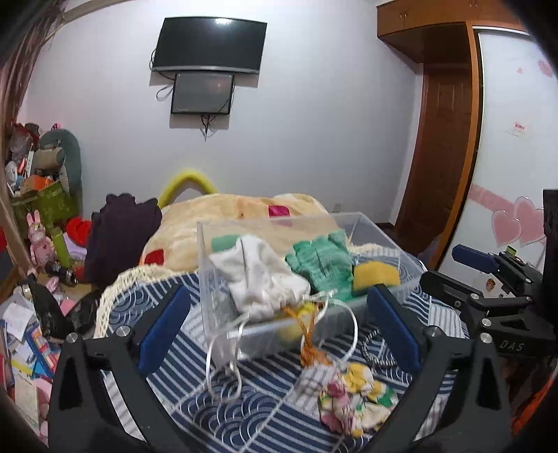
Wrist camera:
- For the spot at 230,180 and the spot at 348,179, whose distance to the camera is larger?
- the spot at 348,179
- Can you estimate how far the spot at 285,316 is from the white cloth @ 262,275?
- 4.2cm
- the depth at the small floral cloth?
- 14.8cm
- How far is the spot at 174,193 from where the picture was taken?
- 139.6cm
